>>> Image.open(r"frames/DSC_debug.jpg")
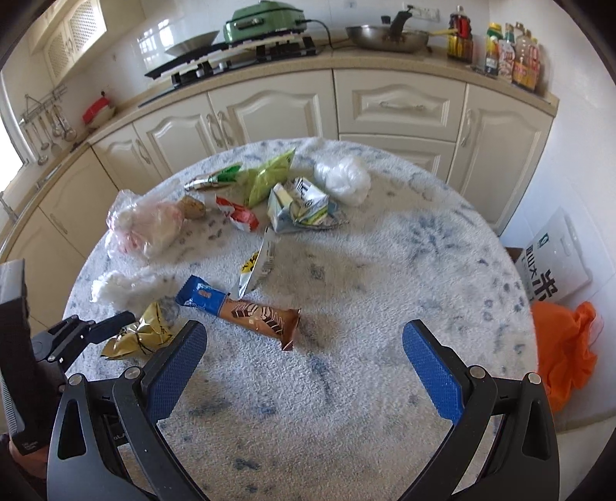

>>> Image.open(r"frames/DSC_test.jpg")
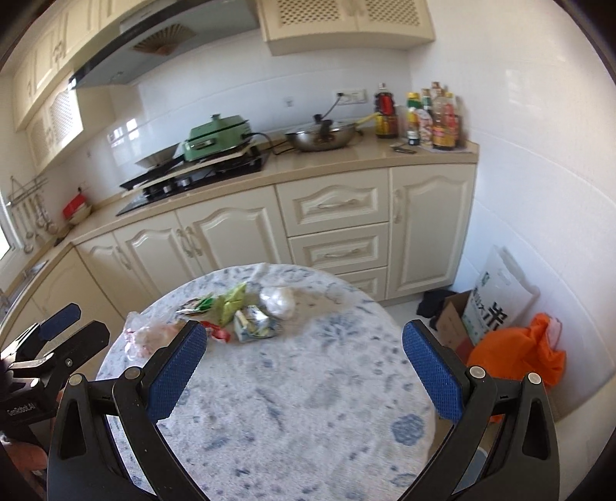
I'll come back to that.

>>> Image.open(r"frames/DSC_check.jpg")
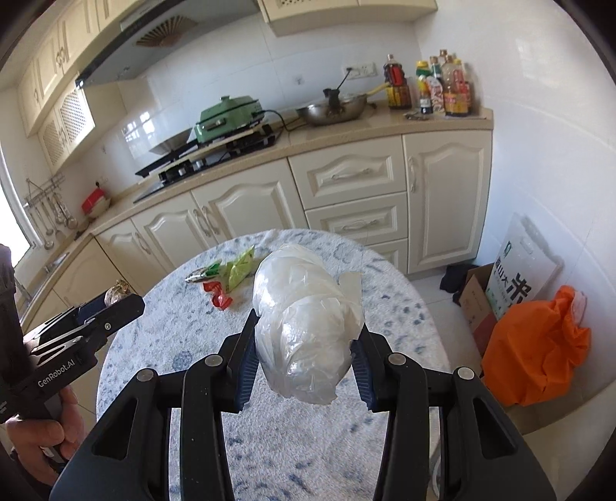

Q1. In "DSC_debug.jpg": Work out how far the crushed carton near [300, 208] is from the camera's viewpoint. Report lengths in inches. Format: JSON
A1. {"result_in": 8.4}

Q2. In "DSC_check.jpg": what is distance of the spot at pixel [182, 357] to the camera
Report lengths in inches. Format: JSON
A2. {"result_in": 11.7}

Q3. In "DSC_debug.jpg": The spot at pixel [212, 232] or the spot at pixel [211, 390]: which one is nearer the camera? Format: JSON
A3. {"result": "spot at pixel [211, 390]"}

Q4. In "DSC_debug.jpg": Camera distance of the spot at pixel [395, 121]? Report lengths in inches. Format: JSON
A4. {"result_in": 23.8}

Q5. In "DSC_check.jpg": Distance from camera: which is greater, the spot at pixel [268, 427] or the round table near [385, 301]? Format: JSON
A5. {"result": "round table near [385, 301]"}

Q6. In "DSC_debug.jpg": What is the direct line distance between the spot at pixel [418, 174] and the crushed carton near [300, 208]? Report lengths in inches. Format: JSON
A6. {"result_in": 6.1}

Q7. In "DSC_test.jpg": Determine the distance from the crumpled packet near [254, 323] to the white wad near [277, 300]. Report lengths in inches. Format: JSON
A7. {"result_in": 2.0}

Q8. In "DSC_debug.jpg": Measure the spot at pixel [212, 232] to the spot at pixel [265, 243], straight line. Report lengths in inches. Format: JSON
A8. {"result_in": 3.1}

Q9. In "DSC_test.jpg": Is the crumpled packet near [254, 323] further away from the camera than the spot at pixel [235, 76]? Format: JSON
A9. {"result": false}

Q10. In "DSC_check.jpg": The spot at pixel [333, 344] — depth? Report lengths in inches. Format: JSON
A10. {"result_in": 3.4}

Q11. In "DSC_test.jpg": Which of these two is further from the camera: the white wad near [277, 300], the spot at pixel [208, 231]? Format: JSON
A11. {"result": "spot at pixel [208, 231]"}

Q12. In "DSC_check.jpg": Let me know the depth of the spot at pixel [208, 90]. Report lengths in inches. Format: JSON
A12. {"result_in": 40.7}

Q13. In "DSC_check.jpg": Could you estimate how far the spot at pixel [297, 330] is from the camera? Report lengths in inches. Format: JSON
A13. {"result_in": 3.5}

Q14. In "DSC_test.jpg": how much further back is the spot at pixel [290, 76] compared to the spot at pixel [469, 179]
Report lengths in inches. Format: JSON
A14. {"result_in": 9.1}

